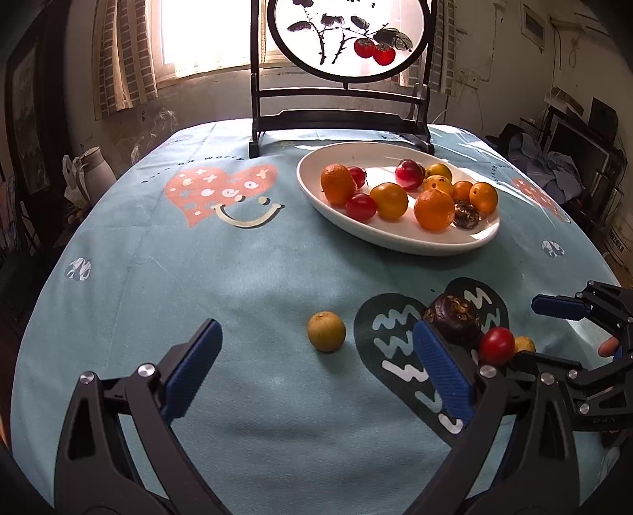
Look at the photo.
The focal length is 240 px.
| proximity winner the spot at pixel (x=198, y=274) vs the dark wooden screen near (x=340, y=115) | The spot at pixel (x=198, y=274) |
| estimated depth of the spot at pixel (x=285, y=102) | 0.903 m |
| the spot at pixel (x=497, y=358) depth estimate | 0.126 m |
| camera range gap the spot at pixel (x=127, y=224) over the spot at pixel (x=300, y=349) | 0.069 m |
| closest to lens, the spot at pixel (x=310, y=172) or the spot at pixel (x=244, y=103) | The spot at pixel (x=310, y=172) |
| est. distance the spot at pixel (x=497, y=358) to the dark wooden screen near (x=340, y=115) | 0.466 m |
